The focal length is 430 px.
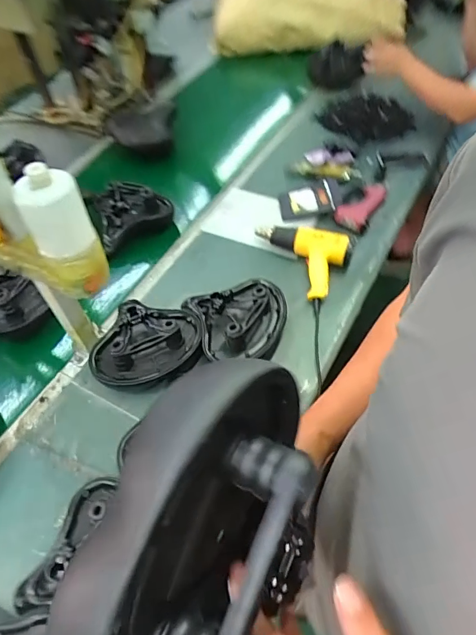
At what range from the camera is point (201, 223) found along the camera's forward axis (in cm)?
128.6

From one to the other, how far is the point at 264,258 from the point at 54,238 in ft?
2.09

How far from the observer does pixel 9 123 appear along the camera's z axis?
1521 mm

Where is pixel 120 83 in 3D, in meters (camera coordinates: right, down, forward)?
(-0.400, -0.795, 1.474)

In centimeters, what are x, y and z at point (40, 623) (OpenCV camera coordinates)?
(-30.8, 47.7, 67.6)

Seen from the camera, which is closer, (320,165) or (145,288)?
(145,288)

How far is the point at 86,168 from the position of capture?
159.8cm

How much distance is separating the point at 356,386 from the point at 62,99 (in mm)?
1646

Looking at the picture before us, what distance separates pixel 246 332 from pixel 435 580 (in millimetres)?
721

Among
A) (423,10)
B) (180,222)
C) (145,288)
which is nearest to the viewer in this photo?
(145,288)

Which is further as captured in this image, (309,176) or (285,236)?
(309,176)

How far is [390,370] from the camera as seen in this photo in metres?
0.31

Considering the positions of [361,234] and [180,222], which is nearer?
[361,234]

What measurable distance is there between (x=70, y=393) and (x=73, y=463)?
15.2 centimetres

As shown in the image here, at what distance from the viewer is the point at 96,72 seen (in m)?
1.31

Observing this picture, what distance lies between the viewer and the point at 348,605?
0.903 feet

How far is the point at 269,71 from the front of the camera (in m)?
1.73

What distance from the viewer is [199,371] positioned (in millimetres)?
308

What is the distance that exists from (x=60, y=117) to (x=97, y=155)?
0.586 feet

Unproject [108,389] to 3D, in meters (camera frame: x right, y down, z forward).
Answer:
(-0.280, 0.155, 0.937)

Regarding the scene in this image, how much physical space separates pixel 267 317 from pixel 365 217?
49.3cm

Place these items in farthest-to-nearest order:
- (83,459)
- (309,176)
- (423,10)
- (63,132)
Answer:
(423,10) > (63,132) > (309,176) > (83,459)

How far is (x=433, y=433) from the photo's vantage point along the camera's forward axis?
0.28 meters
